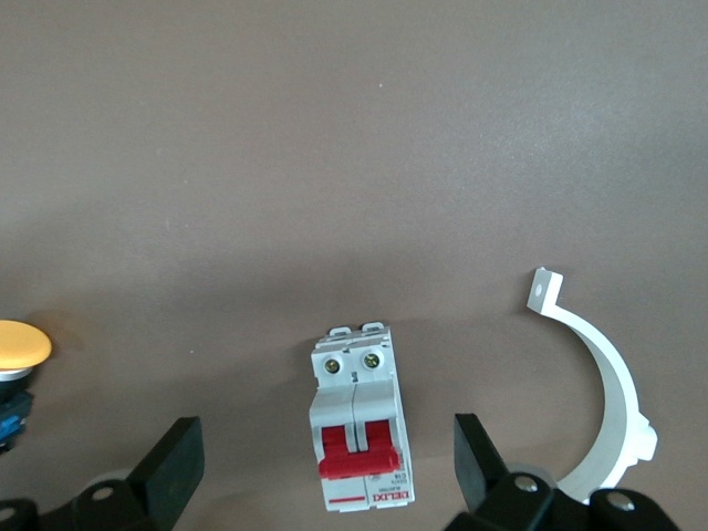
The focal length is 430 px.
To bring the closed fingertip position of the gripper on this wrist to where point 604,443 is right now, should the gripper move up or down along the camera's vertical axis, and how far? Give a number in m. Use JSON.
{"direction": "down", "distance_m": 0.031}

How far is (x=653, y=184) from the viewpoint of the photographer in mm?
211

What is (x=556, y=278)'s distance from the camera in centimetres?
20.2

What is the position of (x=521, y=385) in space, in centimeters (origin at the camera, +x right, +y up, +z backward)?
(8.8, -6.3, -22.7)

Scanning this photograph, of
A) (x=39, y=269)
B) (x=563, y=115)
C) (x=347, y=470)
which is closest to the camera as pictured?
(x=347, y=470)

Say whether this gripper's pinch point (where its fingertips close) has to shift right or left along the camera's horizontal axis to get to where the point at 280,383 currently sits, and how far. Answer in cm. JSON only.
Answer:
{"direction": "left", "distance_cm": 3.1}

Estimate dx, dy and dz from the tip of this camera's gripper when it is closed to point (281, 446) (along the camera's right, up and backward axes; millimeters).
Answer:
(-32, -41, -77)

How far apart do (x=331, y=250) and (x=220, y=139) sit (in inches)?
3.26

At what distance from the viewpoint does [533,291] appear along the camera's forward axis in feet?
0.712

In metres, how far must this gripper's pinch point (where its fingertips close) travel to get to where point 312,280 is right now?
0.085

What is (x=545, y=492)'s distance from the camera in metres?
0.100

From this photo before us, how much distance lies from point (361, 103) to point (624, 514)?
19.5 cm

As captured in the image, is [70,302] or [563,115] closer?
[563,115]

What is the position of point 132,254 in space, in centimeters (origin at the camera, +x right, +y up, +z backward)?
(-12.4, 0.7, -23.6)

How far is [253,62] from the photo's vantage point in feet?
0.722

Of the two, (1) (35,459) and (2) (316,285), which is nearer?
(2) (316,285)

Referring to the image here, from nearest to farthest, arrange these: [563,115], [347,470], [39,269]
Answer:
[347,470]
[563,115]
[39,269]

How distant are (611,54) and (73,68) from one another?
0.908ft

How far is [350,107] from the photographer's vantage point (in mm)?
219

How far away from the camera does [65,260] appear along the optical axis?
0.785 ft

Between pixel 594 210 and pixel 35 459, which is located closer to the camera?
pixel 594 210

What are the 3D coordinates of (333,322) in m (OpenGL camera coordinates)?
(-0.012, -0.030, -0.231)

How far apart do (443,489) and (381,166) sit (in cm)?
18.0

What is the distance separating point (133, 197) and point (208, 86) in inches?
2.85

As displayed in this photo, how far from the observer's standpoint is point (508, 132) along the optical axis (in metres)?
0.214

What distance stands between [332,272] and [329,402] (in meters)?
0.074

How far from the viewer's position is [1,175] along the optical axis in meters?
0.237
